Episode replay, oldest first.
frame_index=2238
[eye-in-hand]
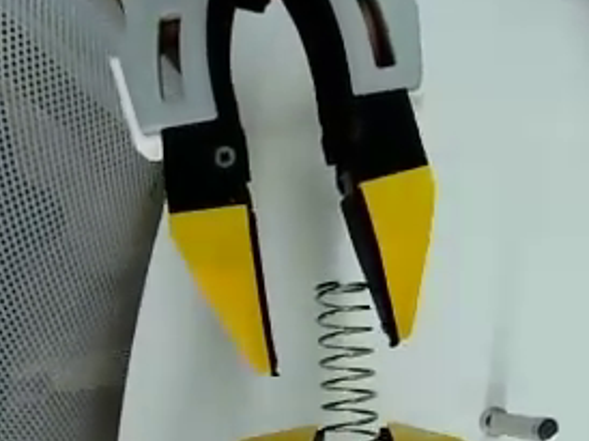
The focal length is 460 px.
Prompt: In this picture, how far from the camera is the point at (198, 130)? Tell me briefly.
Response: Close to 11.4 centimetres.

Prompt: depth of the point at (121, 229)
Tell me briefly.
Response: Roughly 26.9 centimetres from the viewpoint.

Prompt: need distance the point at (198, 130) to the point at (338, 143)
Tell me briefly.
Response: Around 3.7 centimetres, point to point.

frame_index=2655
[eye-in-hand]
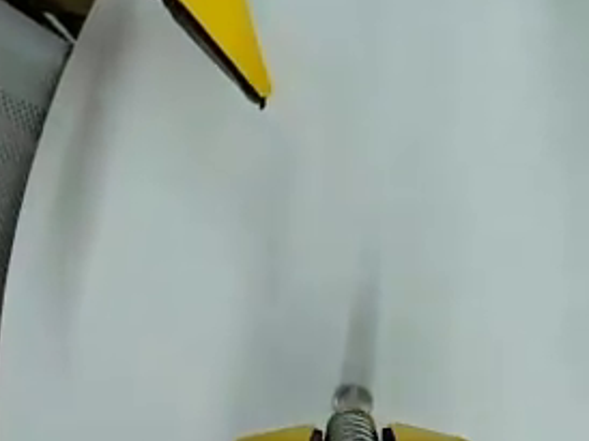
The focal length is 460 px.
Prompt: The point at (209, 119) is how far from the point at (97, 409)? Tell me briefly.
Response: Somewhere around 15.6 centimetres.

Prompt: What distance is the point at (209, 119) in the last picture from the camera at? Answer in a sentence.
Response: The depth is 22.5 centimetres.

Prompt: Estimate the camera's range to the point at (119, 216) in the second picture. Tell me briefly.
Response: Somewhere near 21.9 centimetres.

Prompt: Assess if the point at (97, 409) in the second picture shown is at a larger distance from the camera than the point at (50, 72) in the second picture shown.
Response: No.

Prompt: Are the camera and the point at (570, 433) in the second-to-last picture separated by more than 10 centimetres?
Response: Yes.

